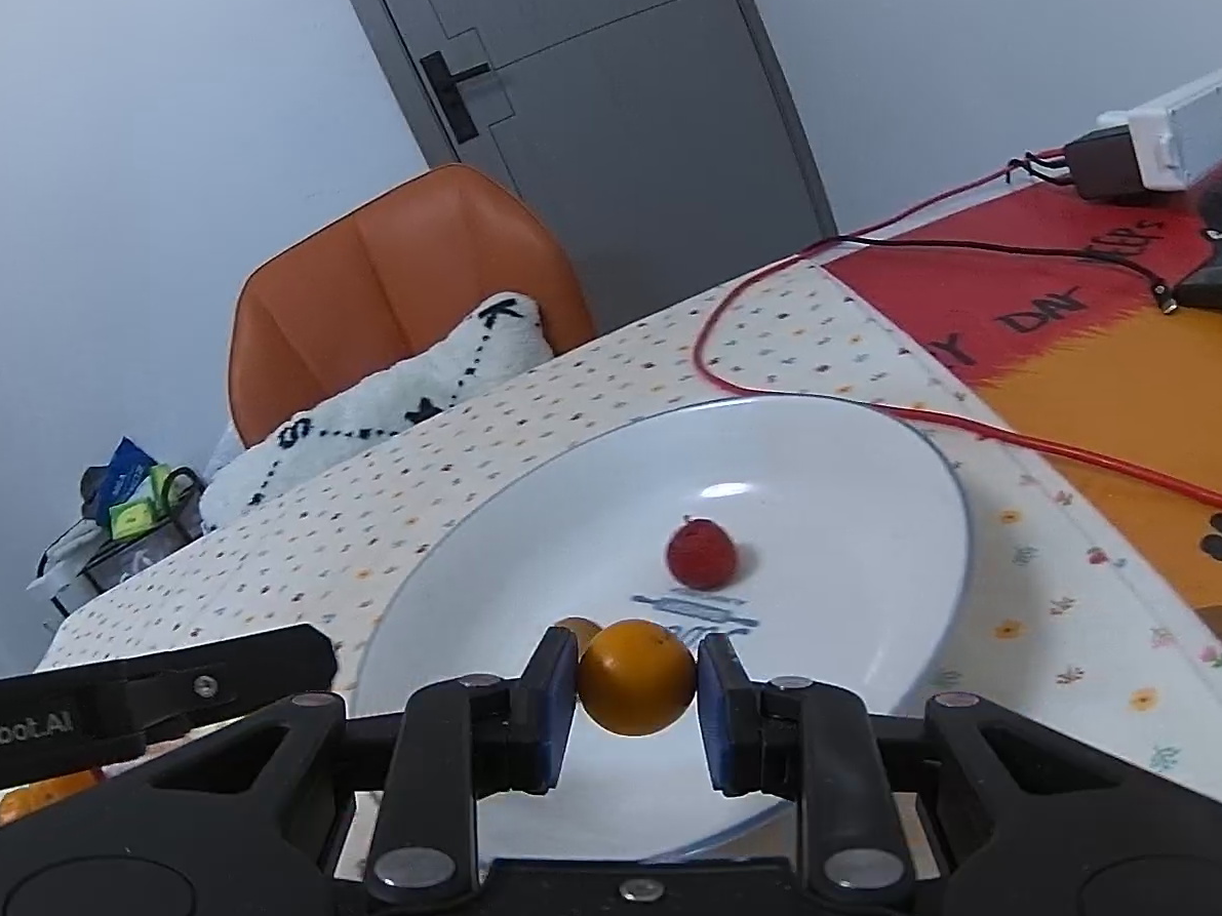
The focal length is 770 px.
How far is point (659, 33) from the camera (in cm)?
163.6
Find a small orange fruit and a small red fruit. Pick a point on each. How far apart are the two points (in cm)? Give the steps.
Small orange fruit: pixel (633, 669), depth ≈ 12.3 cm
Small red fruit: pixel (702, 558), depth ≈ 26.3 cm
Difference across the image ≈ 2.2 cm
Depth difference = 26.3 - 12.3 = 14.0 cm
Total distance = sqrt(difference across the image^2 + depth difference^2) = sqrt(2.2^2 + 14.0^2) = 14.2 cm
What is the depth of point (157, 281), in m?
1.686
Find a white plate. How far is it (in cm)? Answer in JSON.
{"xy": [844, 516], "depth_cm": 25.3}
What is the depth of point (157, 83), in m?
1.464
